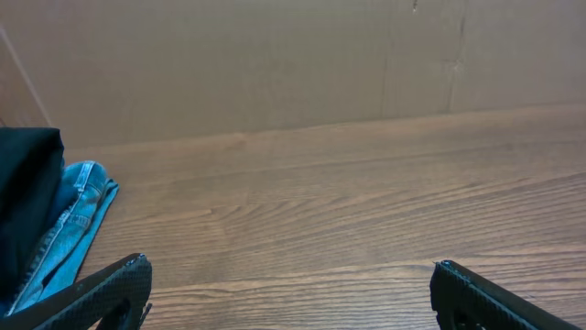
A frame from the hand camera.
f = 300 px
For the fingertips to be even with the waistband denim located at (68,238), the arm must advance 19 centimeters.
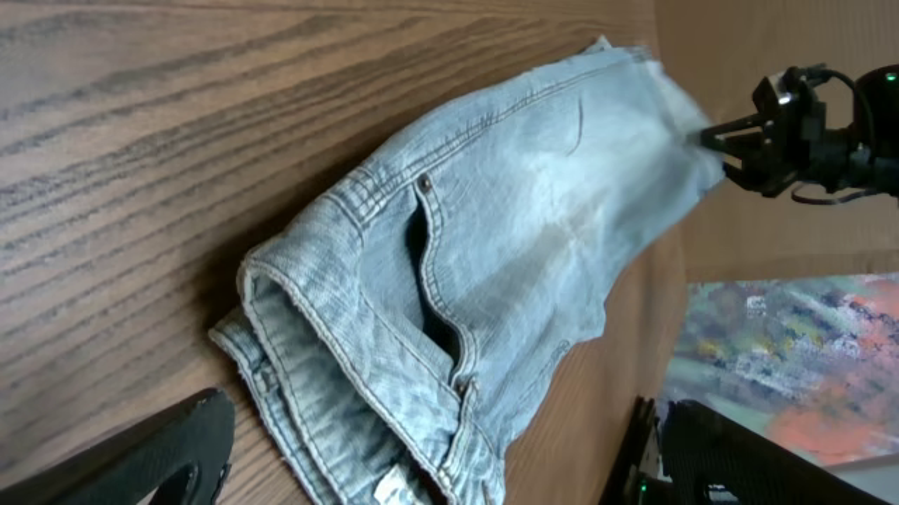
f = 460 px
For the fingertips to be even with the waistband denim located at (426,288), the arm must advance 13 centimeters.
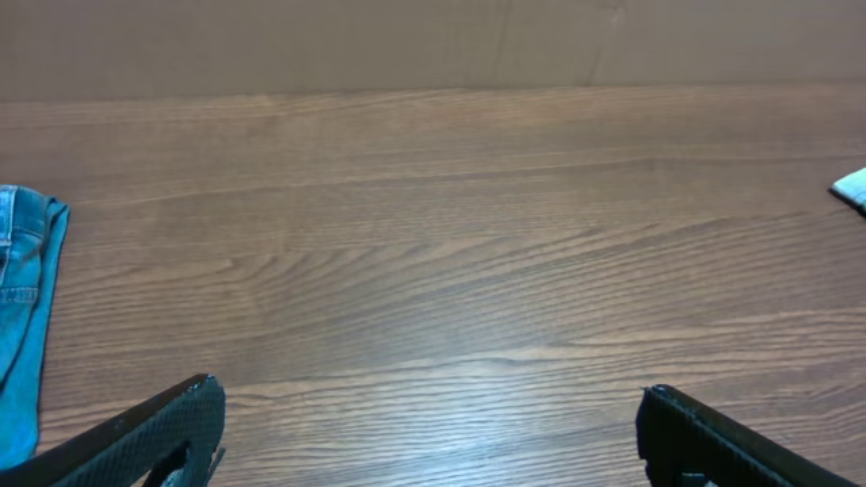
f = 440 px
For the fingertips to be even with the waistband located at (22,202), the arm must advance 26 centimeters.
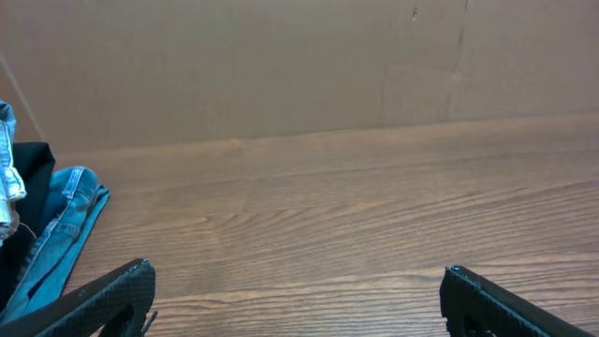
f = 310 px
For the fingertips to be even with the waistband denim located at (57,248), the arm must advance 18 centimeters.
